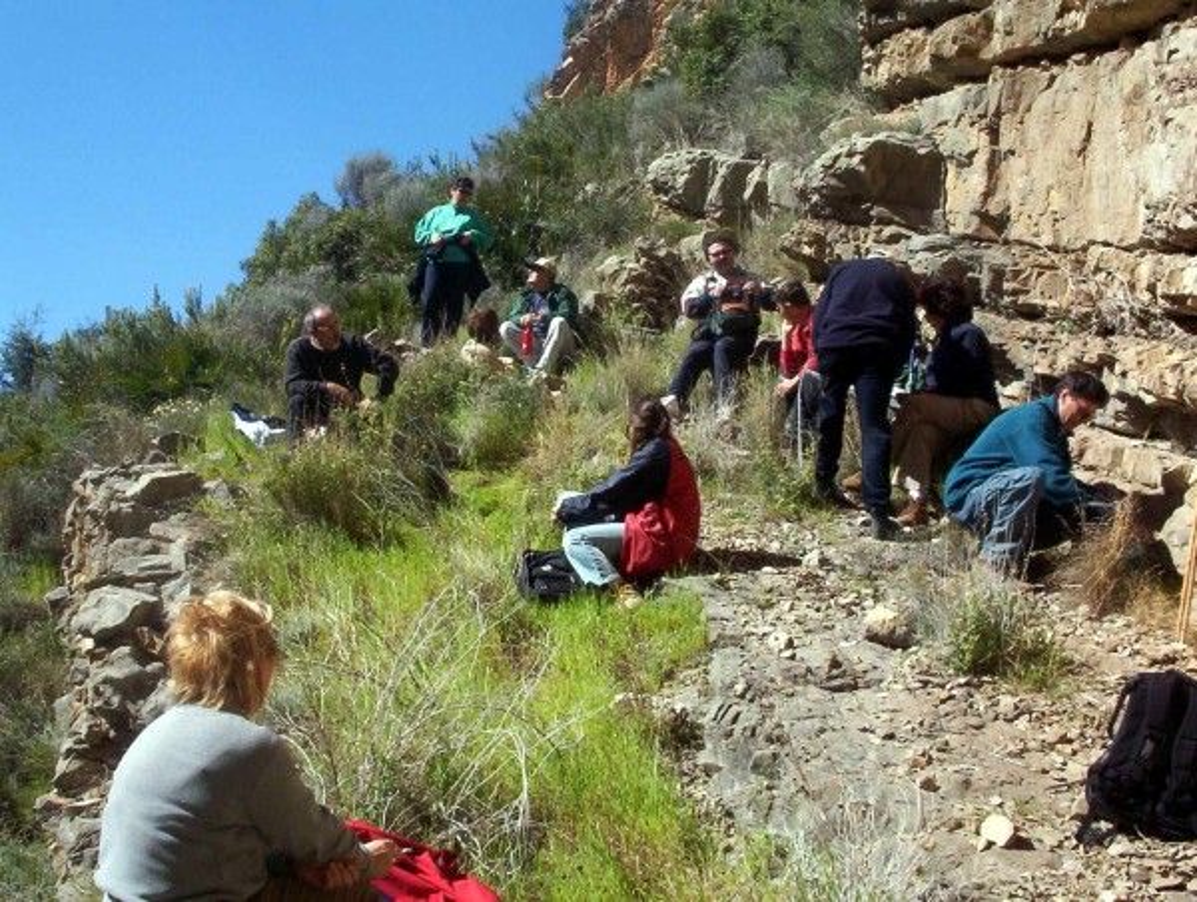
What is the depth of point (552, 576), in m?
6.94
